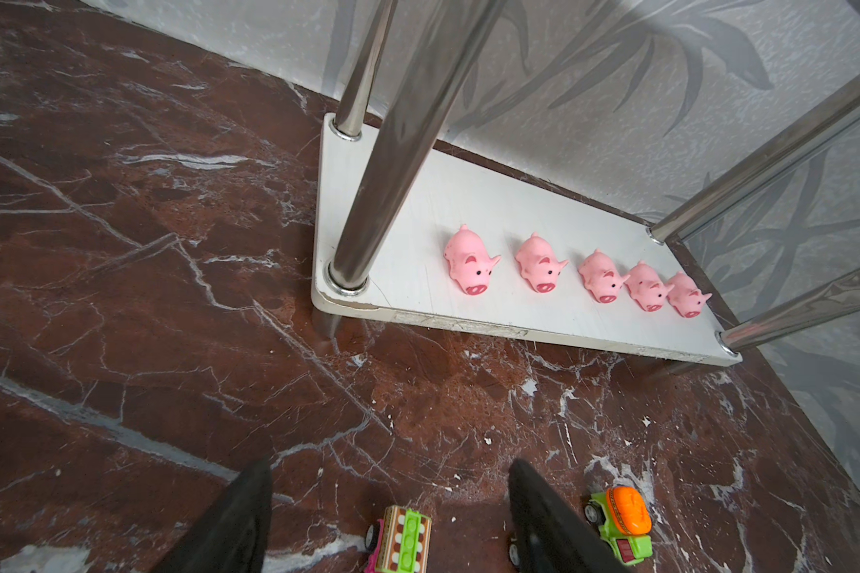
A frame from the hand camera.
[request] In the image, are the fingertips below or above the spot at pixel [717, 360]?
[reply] In the image, the fingertips are below the spot at pixel [717, 360].
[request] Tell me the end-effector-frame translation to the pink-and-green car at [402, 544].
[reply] To land the fingertips on the pink-and-green car at [402, 544], translate the gripper 0.5 cm to the right, 10.8 cm down and 4.1 cm forward.
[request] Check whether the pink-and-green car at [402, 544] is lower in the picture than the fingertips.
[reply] Yes.
